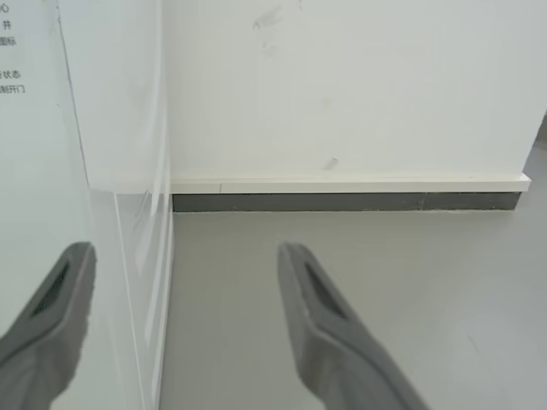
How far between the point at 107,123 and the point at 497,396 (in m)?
0.62

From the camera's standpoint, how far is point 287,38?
2.651 feet

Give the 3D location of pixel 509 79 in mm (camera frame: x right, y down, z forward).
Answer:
(396, -214, 888)

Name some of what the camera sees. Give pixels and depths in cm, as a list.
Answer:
- dark skirting [341, 201]: 97.9 cm

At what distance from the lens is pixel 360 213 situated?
3.267 feet

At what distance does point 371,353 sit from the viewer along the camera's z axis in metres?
0.08

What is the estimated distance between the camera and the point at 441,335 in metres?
0.73

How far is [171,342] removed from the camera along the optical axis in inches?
26.38

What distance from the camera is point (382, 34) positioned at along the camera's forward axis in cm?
82.2

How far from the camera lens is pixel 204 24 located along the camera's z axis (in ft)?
2.56

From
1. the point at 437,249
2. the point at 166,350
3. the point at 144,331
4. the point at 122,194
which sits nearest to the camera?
the point at 122,194

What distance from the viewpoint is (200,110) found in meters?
0.85

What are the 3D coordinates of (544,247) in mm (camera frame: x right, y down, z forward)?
(482, 78, 933)

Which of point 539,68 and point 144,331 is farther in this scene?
point 539,68

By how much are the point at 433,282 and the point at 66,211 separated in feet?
2.35

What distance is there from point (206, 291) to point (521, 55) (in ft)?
2.15

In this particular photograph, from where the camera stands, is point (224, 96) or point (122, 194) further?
point (224, 96)

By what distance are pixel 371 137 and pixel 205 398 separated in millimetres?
562
